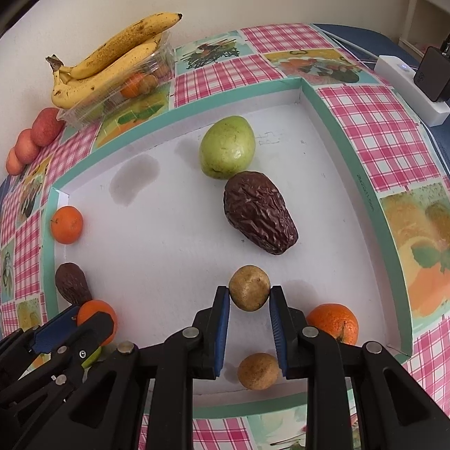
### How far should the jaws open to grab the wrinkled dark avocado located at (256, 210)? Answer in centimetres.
The wrinkled dark avocado located at (256, 210) measures 3.3 centimetres across.

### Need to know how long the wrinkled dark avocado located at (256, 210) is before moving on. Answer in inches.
At full length, the wrinkled dark avocado located at (256, 210) measures close to 2.1 inches.

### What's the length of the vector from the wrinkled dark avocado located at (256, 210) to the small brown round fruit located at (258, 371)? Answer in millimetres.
Measured in 3D, the distance from the wrinkled dark avocado located at (256, 210) to the small brown round fruit located at (258, 371) is 96 millimetres.

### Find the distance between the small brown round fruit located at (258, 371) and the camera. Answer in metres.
The small brown round fruit located at (258, 371) lies at roughly 0.108 metres from the camera.

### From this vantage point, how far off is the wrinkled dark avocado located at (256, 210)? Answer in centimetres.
The camera is separated from the wrinkled dark avocado located at (256, 210) by 12.0 centimetres.

